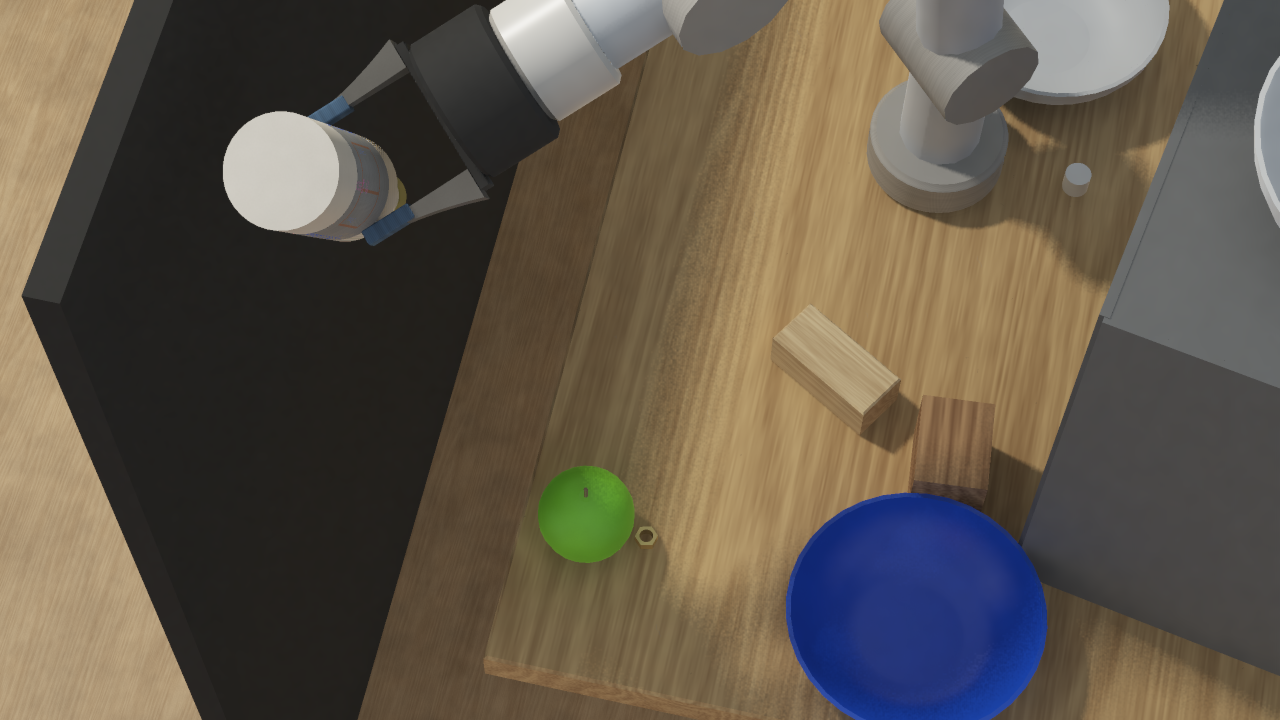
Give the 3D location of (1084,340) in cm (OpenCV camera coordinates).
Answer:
(29.8, -1.3, 173.1)

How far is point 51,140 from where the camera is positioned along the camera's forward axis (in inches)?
103.76

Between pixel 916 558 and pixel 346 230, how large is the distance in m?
0.473

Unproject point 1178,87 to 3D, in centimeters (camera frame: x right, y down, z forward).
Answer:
(38.0, -19.2, 182.4)

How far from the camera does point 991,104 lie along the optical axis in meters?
1.678

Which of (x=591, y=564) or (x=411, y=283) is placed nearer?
(x=591, y=564)

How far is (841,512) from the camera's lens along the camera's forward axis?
162.7cm

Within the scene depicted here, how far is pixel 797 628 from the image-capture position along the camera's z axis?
1.601 m

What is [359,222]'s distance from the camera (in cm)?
138.0

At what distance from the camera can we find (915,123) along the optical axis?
1.726 metres

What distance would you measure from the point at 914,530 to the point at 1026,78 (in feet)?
0.990

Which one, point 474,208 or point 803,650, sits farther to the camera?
point 474,208

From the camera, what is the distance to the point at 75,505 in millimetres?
2450

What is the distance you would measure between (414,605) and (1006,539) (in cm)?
90.8

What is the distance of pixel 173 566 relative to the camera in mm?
1597

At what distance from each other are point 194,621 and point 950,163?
58.9cm

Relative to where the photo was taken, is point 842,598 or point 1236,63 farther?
point 842,598
